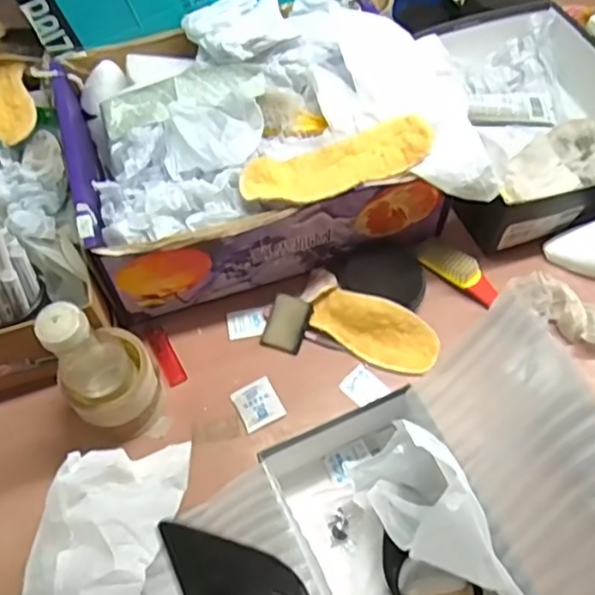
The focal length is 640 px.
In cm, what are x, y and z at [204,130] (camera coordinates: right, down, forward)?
(-9.7, -17.3, 66.0)

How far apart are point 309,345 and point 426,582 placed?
268 mm

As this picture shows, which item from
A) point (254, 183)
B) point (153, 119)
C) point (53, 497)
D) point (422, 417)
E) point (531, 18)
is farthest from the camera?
point (531, 18)

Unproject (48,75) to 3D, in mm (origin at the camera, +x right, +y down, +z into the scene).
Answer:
(-288, -256, 734)

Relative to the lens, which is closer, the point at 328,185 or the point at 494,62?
the point at 328,185

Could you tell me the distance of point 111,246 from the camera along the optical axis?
2.083 feet

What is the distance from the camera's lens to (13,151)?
76.1 cm

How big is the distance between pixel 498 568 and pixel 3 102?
717 millimetres

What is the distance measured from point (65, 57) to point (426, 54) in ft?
1.380

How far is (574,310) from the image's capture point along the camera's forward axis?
2.283 ft

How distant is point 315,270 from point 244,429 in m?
0.203

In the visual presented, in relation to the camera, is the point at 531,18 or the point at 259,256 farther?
the point at 531,18

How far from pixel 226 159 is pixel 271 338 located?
201mm

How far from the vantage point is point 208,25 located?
718mm

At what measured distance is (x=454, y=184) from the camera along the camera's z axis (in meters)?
0.643

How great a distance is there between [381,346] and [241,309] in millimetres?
168

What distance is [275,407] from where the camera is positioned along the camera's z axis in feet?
2.207

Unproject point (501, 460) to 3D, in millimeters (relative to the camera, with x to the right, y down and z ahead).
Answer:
(163, 131, 509)

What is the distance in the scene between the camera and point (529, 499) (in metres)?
0.481

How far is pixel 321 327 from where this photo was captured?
71.2 cm

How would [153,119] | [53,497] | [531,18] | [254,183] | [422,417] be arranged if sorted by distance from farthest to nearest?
[531,18]
[153,119]
[254,183]
[422,417]
[53,497]

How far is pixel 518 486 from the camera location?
0.490 meters

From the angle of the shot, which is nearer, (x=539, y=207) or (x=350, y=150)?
(x=350, y=150)
